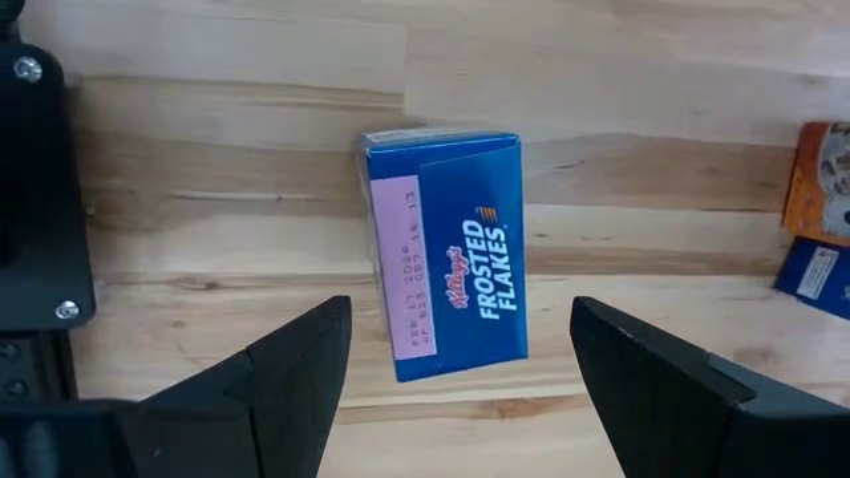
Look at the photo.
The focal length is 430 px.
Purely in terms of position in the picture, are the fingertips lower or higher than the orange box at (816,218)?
lower
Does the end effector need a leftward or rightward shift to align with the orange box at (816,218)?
right
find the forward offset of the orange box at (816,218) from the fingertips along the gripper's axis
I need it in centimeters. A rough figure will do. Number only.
16
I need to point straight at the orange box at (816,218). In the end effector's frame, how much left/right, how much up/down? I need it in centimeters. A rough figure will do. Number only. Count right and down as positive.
(23, 2)
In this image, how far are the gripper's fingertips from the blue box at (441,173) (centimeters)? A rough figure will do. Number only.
4
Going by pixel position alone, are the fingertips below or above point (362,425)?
above
